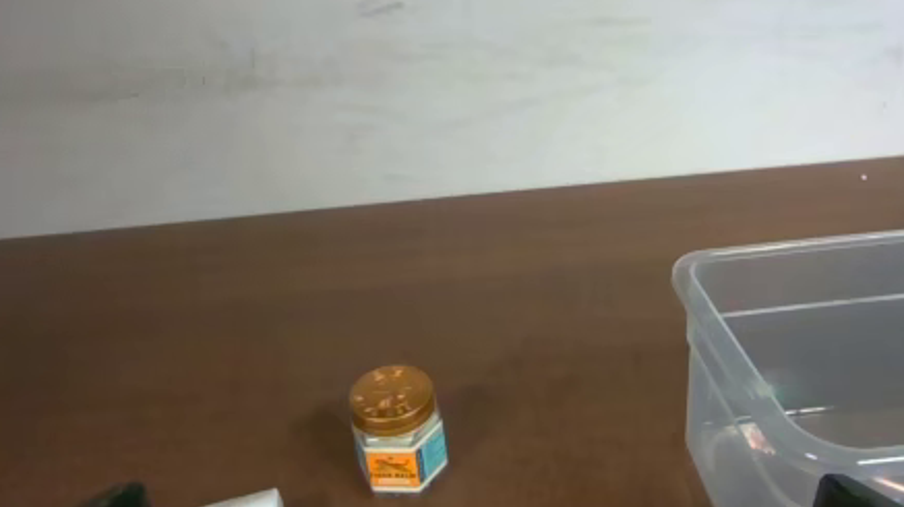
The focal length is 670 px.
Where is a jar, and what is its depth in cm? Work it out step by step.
Position in the image: (392, 396)
Endpoints: (386, 366), (409, 493)
Apparent size = √((409 − 386)² + (493 − 366)²) = 129 px
Real size ≈ 5.9 cm
Depth = focal length × real size / apparent size = 670 × 5.9 / 129 = 30.6 cm
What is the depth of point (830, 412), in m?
0.338
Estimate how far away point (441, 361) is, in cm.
40.7
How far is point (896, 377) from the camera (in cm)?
33.1
